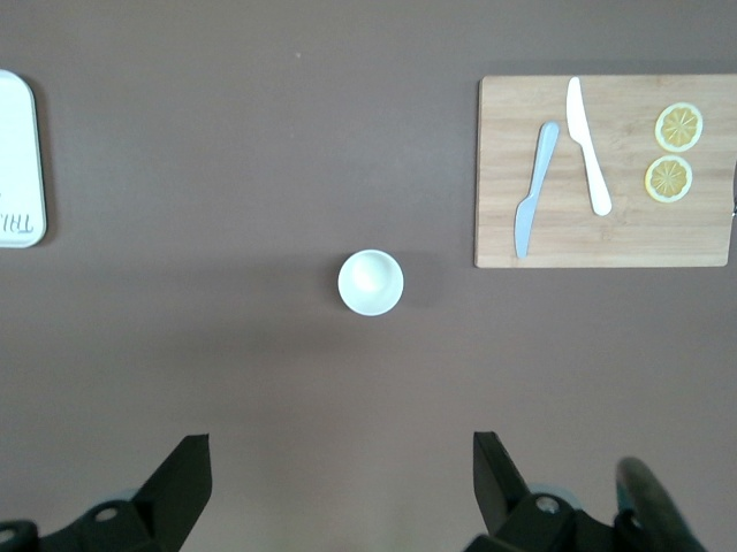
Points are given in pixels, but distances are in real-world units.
The direct distance between pixel (532, 475) and pixel (153, 170) works out to 678 mm.
Relative to the camera, pixel (111, 274) sits at a depth of 604 mm.
In the real scene, pixel (420, 60) and pixel (366, 469) are separated by 565 mm, point to point.
Pixel (420, 60) lies at roughly 556 mm from the camera.
distance from pixel (39, 508) to pixel (111, 274) is roughly 384 mm
Pixel (319, 197) lies at roughly 585 mm from the camera.
The distance from the camera to pixel (153, 170) is 581 mm.
